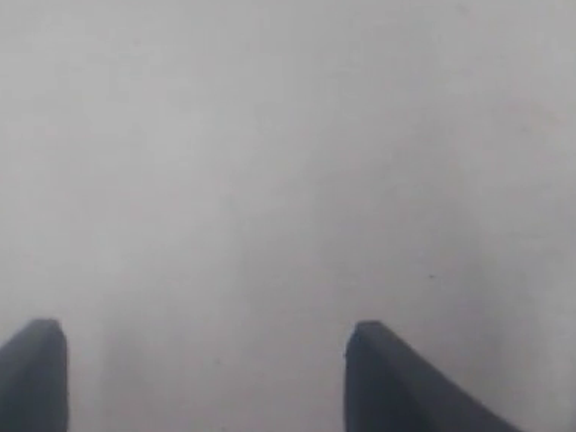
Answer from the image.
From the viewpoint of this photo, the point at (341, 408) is 15.4 cm away.
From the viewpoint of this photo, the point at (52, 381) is 10.6 cm away.
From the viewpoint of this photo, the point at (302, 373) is 15.4 cm away.
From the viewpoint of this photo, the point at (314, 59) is 16.0 cm away.
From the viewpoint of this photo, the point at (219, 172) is 15.8 cm away.
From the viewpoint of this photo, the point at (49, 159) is 15.7 cm away.
